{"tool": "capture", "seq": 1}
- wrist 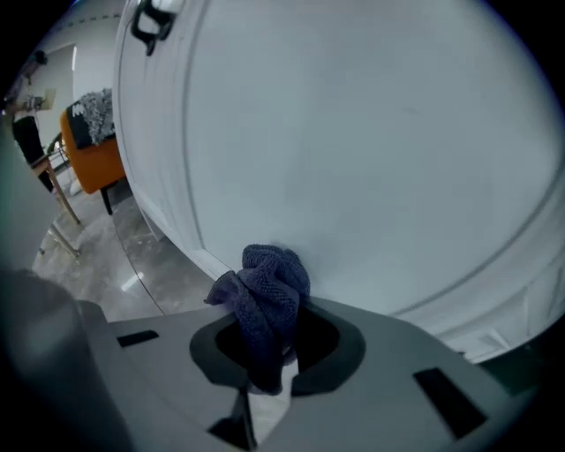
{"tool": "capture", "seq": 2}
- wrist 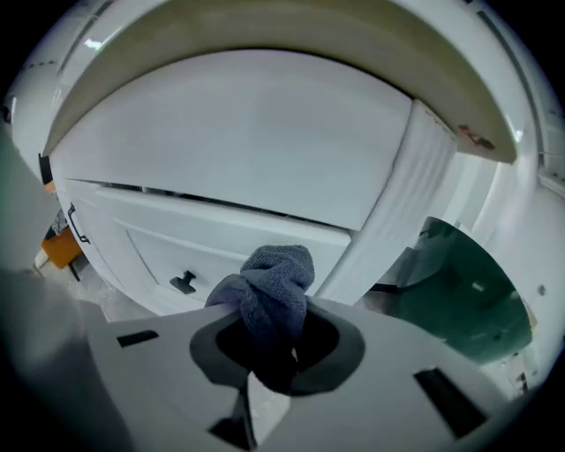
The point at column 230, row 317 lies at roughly 6.6 centimeters from the camera.
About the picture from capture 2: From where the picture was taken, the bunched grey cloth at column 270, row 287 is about 7.5 centimeters away.
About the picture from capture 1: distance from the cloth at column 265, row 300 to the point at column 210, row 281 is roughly 36.6 centimeters
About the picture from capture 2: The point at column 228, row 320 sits 6.3 centimeters from the camera.
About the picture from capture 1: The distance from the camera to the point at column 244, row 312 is 7.0 centimeters.
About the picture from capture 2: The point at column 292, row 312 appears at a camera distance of 7.2 centimeters.
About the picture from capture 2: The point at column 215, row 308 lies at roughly 7.1 centimeters from the camera.
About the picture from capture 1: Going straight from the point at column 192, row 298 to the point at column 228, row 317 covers 36.0 centimeters.
